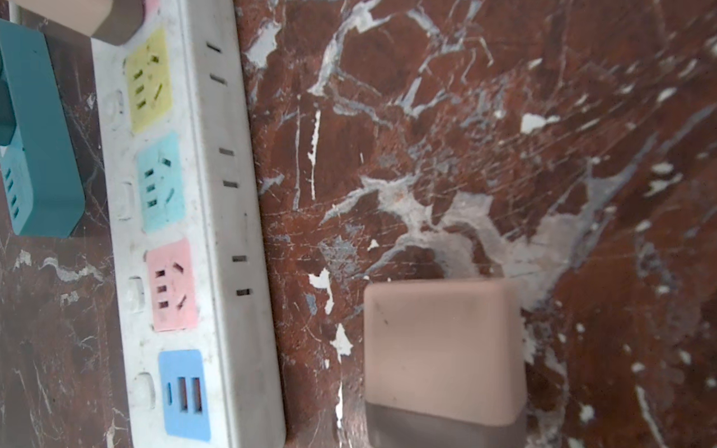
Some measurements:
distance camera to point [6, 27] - 29.6cm.
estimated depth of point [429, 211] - 12.8cm.
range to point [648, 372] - 9.3cm.
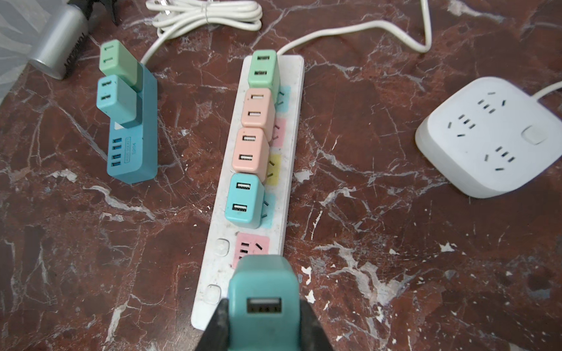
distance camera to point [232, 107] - 30.9cm.
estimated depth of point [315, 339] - 7.0cm.
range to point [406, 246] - 23.9cm.
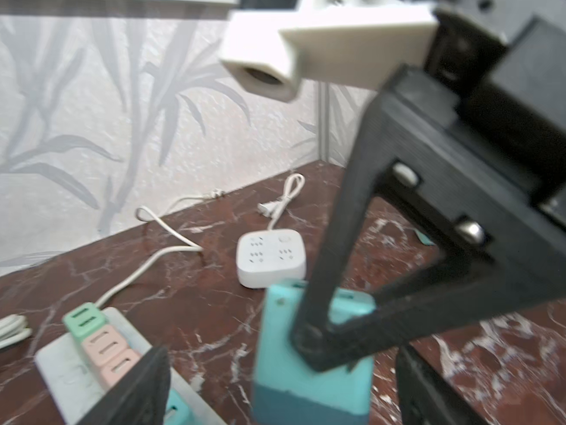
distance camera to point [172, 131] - 60.9cm.
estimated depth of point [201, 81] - 61.6cm.
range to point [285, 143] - 81.1cm.
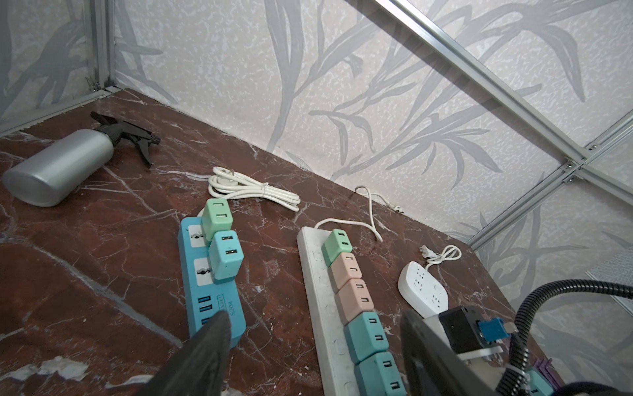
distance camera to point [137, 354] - 21.3cm.
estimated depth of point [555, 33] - 49.6cm.
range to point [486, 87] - 51.9cm.
